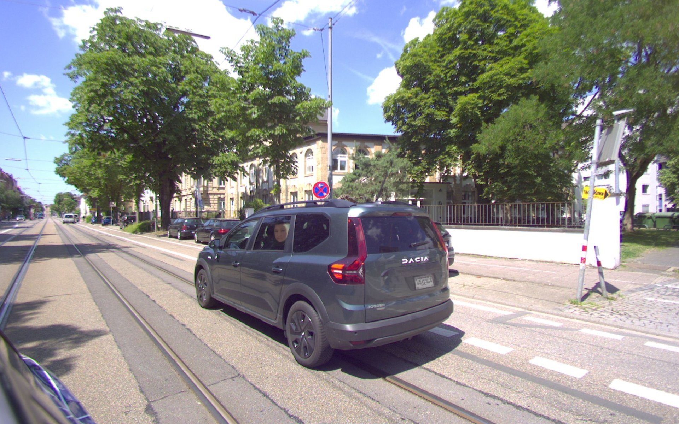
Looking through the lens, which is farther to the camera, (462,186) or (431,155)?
(462,186)

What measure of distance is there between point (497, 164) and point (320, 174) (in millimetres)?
13516

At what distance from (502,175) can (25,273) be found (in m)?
20.8

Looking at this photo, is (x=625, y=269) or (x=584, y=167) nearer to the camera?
(x=625, y=269)

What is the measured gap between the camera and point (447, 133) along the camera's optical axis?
69.8ft

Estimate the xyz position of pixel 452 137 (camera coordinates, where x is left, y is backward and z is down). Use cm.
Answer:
(-726, -2170, -435)

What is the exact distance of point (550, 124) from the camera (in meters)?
17.0

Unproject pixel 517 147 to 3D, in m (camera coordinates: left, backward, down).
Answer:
(-8.53, -16.39, -2.86)

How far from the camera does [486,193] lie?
65.4 ft

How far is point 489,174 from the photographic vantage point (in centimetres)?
2003

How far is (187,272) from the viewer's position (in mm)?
9323

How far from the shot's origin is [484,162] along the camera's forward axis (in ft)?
65.6

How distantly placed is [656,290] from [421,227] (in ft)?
22.6

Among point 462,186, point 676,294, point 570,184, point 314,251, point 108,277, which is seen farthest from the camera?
point 462,186

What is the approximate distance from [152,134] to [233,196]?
16296 mm

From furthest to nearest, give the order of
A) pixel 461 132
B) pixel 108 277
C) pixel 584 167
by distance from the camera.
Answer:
pixel 461 132 → pixel 584 167 → pixel 108 277

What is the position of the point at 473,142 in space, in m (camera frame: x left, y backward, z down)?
(-8.09, -20.44, -3.87)

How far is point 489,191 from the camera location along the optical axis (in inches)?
775

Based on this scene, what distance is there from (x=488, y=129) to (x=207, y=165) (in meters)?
19.2

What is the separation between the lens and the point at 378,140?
29905 millimetres

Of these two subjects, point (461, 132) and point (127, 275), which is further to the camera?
point (461, 132)

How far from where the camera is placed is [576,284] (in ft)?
24.4

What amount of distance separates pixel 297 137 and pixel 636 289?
1102 cm
